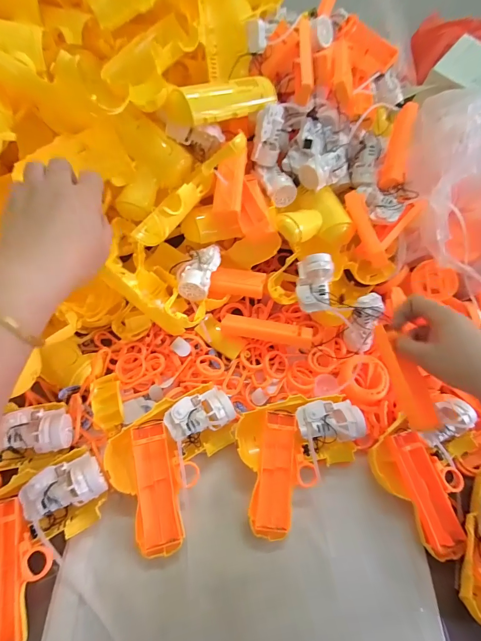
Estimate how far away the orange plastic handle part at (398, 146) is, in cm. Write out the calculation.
Edges: (406, 103), (389, 190)
Real span: about 11.8 cm
Apparent span = sqrt((406 - 389)^2 + (190 - 103)^2) = 89 px
Focal length: about 330 px
Distance = focal length * real span / apparent span = 330 * 11.8 / 89 = 43.8 cm
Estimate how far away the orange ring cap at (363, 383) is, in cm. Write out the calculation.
Edges: (338, 380), (389, 380)
Real span: about 6.1 cm
Apparent span = 389 - 338 = 51 px
Distance = focal length * real span / apparent span = 330 * 6.1 / 51 = 39.5 cm
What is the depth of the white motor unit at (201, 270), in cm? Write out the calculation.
Edges: (213, 244), (190, 302)
Real span: about 7.4 cm
Apparent span = sqrt((213 - 190)^2 + (302 - 244)^2) = 62 px
Distance = focal length * real span / apparent span = 330 * 7.4 / 62 = 39.4 cm
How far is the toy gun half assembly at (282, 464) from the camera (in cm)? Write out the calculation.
Edges: (282, 401), (282, 538)
Real span: about 14.2 cm
Apparent span = 538 - 401 = 137 px
Distance = focal length * real span / apparent span = 330 * 14.2 / 137 = 34.2 cm
